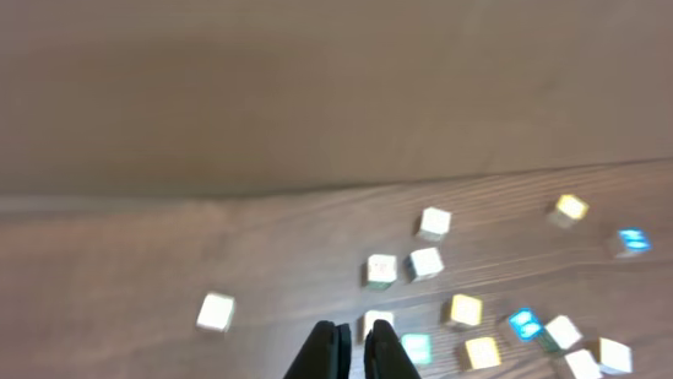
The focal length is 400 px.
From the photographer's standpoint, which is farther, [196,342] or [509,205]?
[509,205]

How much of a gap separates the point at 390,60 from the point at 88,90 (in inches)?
11.12

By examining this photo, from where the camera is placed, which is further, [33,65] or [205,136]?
[205,136]

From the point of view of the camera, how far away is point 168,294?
0.457m

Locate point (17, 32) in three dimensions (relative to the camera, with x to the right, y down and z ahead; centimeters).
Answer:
(-25.0, -12.3, 31.8)

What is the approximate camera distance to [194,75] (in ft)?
1.216

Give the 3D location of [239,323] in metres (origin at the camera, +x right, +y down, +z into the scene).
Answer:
(-0.110, 0.152, 0.449)

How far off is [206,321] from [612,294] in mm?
517

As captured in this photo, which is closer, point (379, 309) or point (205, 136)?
point (205, 136)

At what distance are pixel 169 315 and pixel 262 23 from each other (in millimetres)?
325

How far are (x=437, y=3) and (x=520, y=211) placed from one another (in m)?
0.357

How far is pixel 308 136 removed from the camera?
0.464 meters

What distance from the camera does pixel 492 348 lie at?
434 mm

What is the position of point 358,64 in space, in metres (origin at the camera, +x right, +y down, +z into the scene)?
(0.021, -0.118, 0.379)

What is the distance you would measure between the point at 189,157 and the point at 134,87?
4.58 inches

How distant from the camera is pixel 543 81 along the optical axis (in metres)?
0.434

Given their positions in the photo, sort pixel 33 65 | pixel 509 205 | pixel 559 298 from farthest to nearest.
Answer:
pixel 509 205
pixel 559 298
pixel 33 65

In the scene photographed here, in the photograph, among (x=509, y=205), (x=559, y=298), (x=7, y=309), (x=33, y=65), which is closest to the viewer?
(x=33, y=65)

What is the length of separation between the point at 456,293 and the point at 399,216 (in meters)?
0.126

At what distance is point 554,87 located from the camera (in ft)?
1.460

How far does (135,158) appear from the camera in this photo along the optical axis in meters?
0.468

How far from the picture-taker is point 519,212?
572mm

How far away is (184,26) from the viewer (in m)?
0.326
